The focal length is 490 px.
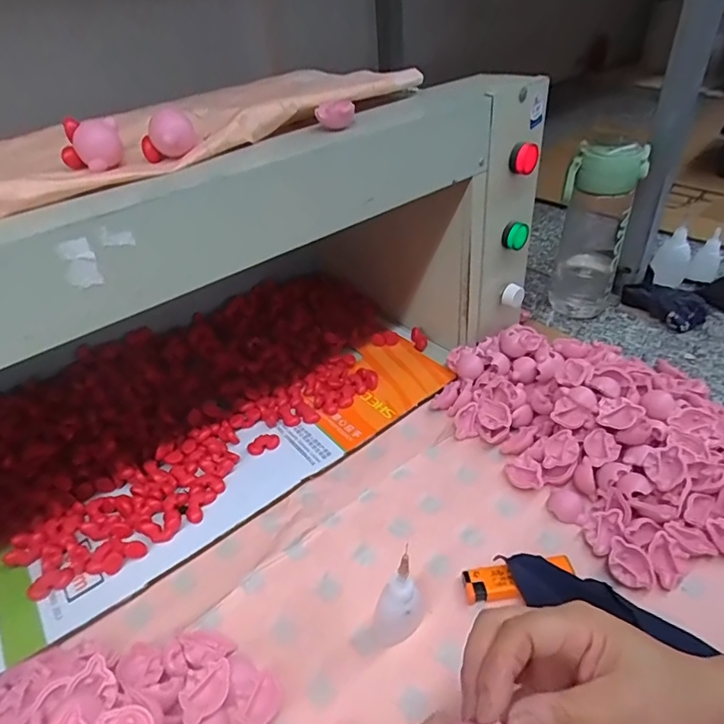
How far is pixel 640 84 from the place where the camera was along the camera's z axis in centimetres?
116.6

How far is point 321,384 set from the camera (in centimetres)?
52.5

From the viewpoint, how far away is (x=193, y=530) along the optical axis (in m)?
0.421

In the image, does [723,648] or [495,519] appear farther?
[495,519]

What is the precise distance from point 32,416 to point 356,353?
0.344 meters

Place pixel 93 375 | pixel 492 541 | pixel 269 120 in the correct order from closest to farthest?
pixel 269 120 → pixel 492 541 → pixel 93 375

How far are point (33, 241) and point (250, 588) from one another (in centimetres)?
27.8

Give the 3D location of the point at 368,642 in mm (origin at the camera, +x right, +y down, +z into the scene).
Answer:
(5, 194, 342)

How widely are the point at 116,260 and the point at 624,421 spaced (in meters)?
0.407

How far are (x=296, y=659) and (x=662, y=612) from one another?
0.254 m

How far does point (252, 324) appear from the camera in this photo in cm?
62.3

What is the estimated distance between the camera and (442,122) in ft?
1.330

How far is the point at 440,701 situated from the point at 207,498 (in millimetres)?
237

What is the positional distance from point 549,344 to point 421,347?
0.138 m

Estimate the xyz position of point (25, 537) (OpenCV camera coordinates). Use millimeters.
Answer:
(-274, 143, 403)

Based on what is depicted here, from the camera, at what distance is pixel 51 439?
472mm

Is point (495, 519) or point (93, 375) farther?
point (93, 375)

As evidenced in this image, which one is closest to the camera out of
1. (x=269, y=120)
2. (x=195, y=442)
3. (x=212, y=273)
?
(x=212, y=273)

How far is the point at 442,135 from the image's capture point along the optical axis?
409mm

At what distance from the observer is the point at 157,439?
481mm

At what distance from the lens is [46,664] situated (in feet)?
1.029

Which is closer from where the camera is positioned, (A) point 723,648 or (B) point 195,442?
(A) point 723,648

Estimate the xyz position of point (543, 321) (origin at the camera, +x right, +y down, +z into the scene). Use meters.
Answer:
(0.232, -0.051, 0.632)
